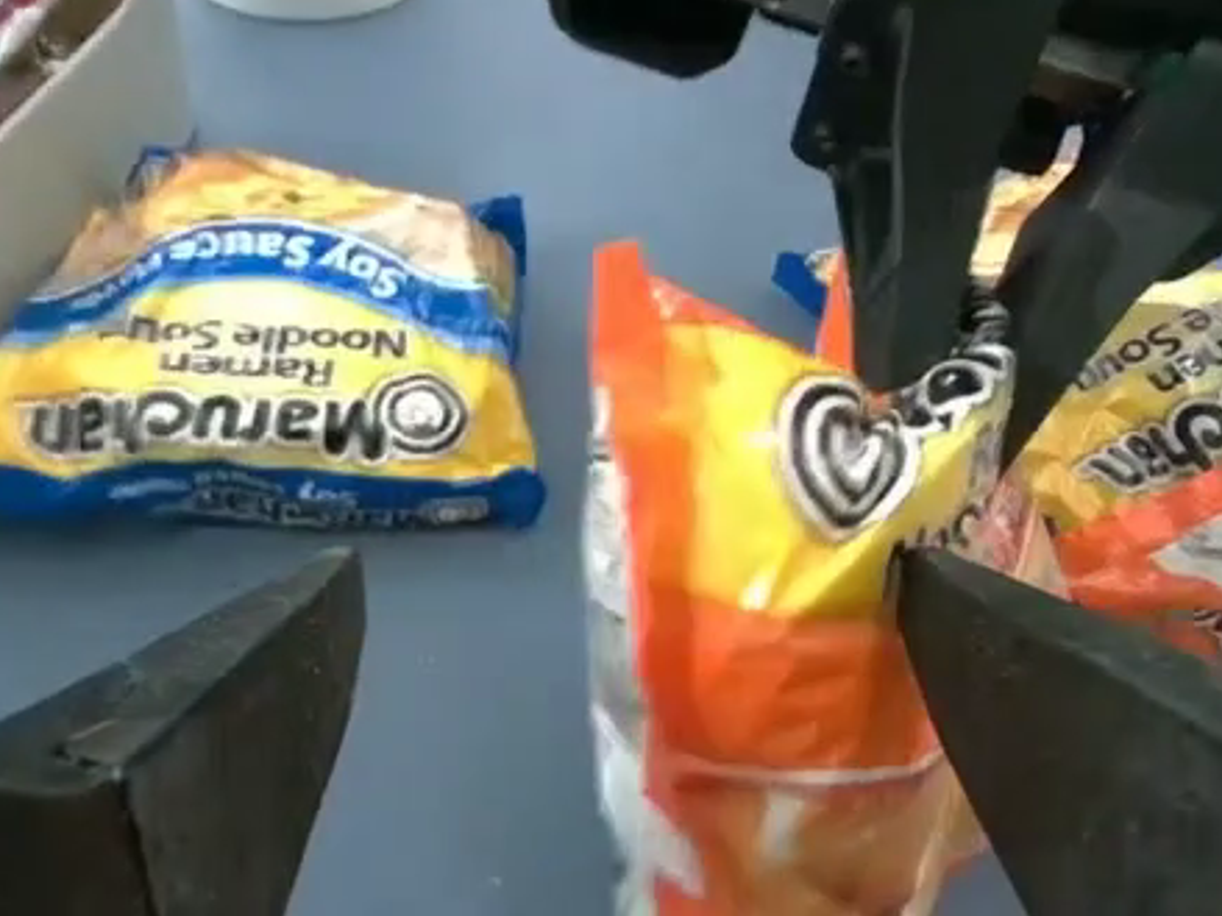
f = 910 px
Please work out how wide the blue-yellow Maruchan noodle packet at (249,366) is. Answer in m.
0.118
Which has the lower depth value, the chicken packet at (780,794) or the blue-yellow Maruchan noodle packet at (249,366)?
chicken packet
